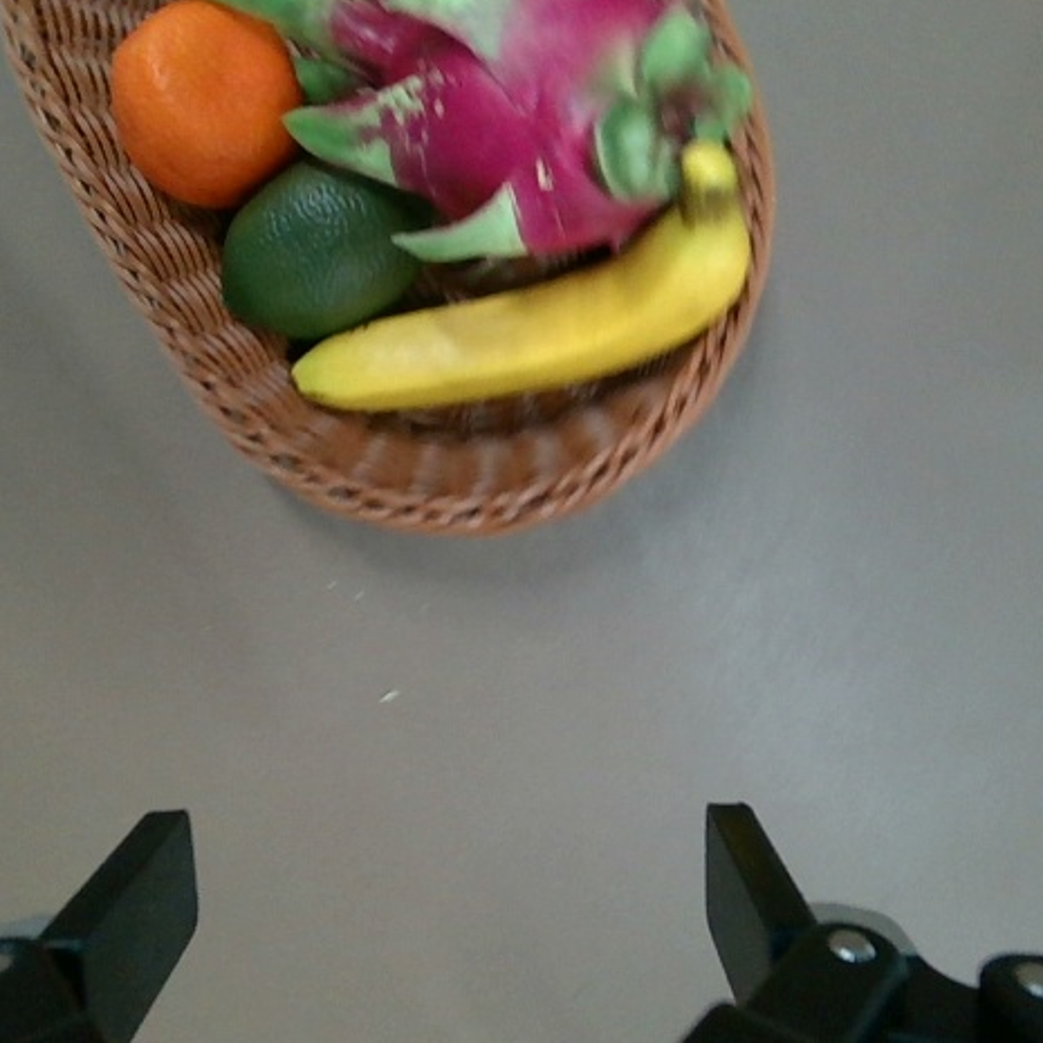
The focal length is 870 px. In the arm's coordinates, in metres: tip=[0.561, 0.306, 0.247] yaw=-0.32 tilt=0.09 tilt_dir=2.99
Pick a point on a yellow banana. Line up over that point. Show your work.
Yellow banana: at (528, 328)
Going straight down, the gripper lands at: (525, 565)
Gap right in the picture ≈ 0.006 m
Gap up in the picture ≈ 0.105 m
Picture right, in the arm's axes = (cos(yaw), sin(yaw)) = (cos(-0.32), sin(-0.32)) = (0.949, -0.315)
Picture up, in the arm's axes = (-sin(yaw), cos(yaw)) = (0.315, 0.949)
Move = gap right × picture right + gap up × picture up = 0.006 × (0.949, -0.315) + 0.105 × (0.315, 0.949) = (0.039, 0.098) m
New position = tip + move = (0.561, 0.306) + (0.039, 0.098) = (0.600, 0.404) m
Distance to move = √(0.039² + 0.098²) = 0.105 m
Already lined up (within 0.02 m)? 0.105 ≥ 0.02, so no
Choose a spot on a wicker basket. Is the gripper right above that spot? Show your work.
Wicker basket: at (458, 494)
Going straight down, the gripper lands at: (525, 565)
Gap right in the picture ≈ -0.022 m
Gap up in the picture ≈ 0.041 m
Picture right, in the arm's axes = (cos(yaw), sin(yaw)) = (cos(-0.32), sin(-0.32)) = (0.949, -0.315)
Picture up, in the arm's axes = (-sin(yaw), cos(yaw)) = (0.315, 0.949)
Move = gap right × picture right + gap up × picture up = -0.022 × (0.949, -0.315) + 0.041 × (0.315, 0.949) = (-0.008, 0.046) m
New position = tip + move = (0.561, 0.306) + (-0.008, 0.046) = (0.553, 0.352) m
Distance to move = √((-0.008)² + 0.046²) = 0.047 m
Lined up (within 0.02 m)? 0.047 ≥ 0.02, so no
